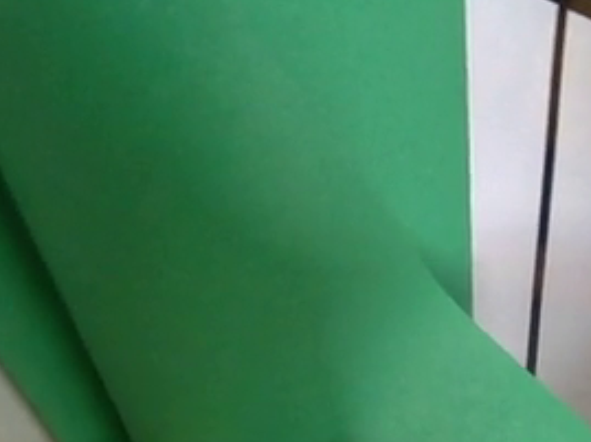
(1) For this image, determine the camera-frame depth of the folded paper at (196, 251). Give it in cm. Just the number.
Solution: 7.5
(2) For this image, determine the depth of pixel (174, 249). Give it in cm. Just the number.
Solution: 7.4
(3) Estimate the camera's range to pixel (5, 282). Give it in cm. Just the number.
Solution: 7.2
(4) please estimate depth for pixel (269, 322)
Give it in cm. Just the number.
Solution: 8.0
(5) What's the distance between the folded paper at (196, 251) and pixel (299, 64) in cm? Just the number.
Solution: 2.7
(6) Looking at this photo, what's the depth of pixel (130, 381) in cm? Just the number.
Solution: 7.6
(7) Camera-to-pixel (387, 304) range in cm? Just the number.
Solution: 8.8
